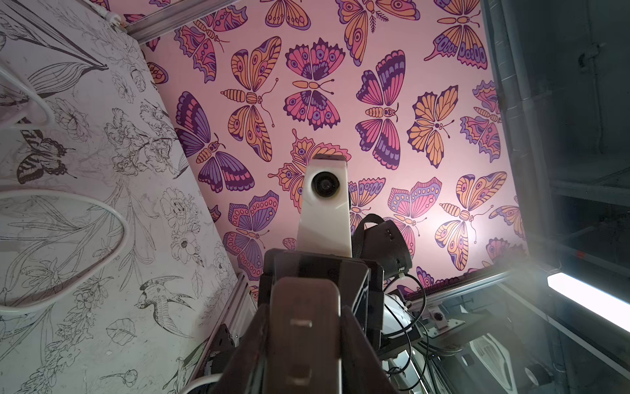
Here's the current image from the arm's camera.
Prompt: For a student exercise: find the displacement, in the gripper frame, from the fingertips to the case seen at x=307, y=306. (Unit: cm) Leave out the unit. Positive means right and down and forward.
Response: 0.1, -1.6, -0.7

